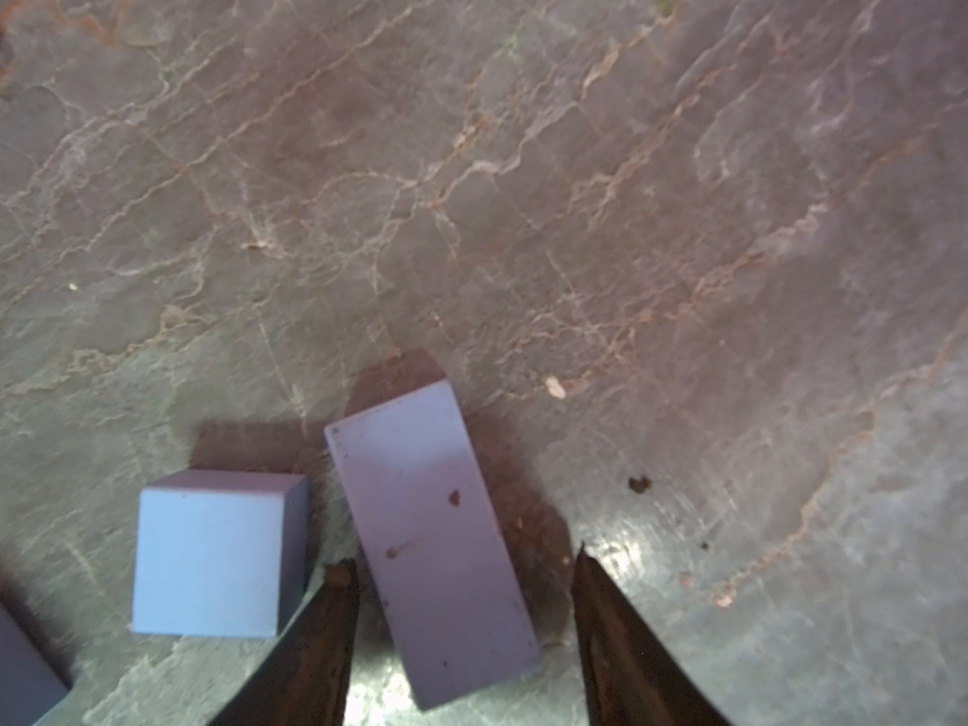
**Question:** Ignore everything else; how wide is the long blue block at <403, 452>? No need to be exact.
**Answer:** Roughly 28 millimeters

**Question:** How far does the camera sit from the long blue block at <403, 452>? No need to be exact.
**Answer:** Roughly 87 millimeters

